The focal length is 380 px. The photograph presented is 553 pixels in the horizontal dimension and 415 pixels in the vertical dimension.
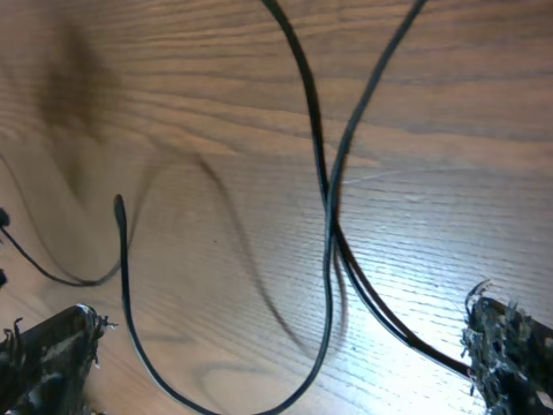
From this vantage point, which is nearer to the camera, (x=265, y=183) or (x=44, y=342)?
(x=44, y=342)

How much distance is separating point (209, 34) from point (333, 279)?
0.652 ft

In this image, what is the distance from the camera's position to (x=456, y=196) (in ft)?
0.677

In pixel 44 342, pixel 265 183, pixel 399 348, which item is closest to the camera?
pixel 44 342

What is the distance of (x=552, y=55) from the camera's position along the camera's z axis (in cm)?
17.2

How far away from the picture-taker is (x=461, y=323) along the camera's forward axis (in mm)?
219

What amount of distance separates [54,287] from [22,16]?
330 millimetres

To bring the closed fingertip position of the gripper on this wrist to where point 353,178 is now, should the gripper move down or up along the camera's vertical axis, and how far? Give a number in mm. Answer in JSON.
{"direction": "up", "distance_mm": 53}

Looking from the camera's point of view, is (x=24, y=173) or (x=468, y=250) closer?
(x=468, y=250)

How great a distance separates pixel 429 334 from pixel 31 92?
0.472 m

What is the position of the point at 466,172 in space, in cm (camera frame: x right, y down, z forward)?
(10.2, -1.9, 20.1)

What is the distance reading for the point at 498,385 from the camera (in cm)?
8.2

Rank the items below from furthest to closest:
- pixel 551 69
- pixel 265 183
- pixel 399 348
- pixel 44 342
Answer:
pixel 265 183 → pixel 399 348 → pixel 551 69 → pixel 44 342

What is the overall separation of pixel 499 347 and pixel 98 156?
1.262ft

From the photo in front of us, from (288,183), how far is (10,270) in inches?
20.50

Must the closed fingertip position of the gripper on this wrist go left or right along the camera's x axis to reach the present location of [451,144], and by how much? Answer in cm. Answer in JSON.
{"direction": "right", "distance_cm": 9.6}

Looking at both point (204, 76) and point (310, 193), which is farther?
point (204, 76)

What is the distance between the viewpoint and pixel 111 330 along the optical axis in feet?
1.427

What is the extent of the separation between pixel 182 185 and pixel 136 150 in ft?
0.210

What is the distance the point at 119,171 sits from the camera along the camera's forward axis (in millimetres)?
364

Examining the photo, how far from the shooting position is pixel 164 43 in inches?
11.71

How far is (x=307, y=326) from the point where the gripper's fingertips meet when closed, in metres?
0.194

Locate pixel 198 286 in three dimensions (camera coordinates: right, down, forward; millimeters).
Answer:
(-70, 71, 336)

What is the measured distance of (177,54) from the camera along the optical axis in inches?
11.51

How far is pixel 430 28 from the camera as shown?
196 millimetres

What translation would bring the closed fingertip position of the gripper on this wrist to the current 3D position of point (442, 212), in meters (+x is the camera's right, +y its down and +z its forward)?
(0.096, -0.031, 0.117)

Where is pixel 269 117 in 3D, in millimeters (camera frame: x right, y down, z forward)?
(-5, -63, 260)
